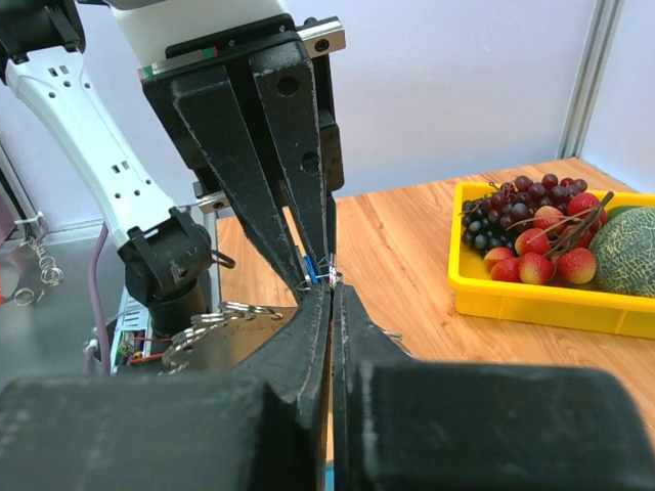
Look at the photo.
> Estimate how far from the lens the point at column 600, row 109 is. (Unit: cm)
It's roughly 81.5cm from the lens.
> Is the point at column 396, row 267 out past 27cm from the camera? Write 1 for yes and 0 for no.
1
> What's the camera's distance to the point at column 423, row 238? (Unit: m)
Roughly 0.668m.
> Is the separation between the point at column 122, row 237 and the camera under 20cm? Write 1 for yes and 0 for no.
0
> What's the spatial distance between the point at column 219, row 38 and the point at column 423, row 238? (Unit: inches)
They're about 21.4in apart.
